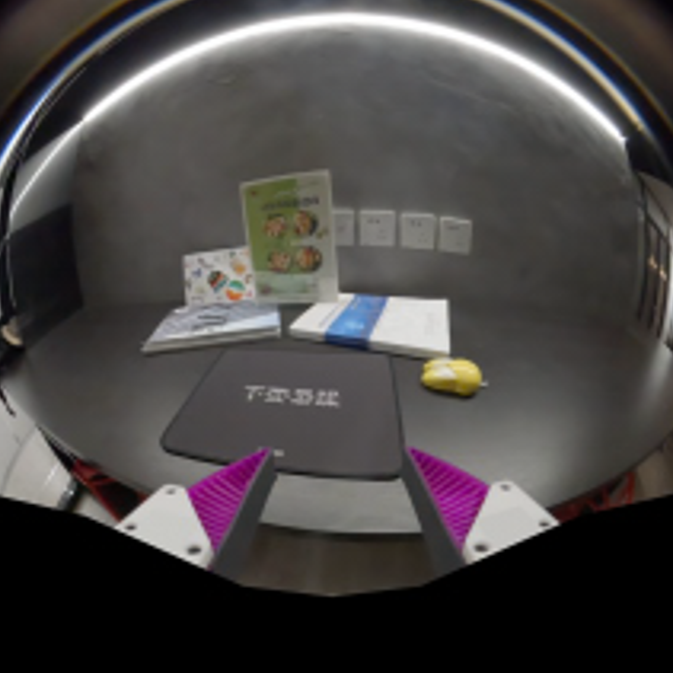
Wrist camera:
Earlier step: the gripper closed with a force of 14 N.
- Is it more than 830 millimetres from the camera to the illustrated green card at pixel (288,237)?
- no
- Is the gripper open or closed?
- It is open.
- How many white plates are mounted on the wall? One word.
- Four
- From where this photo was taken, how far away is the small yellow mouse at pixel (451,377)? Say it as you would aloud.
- three hundred seventy-four millimetres
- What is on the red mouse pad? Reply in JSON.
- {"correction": "the mouse pad is black, not red", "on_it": "pale printed lettering"}
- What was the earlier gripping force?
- The earlier gripping force was 14 N.
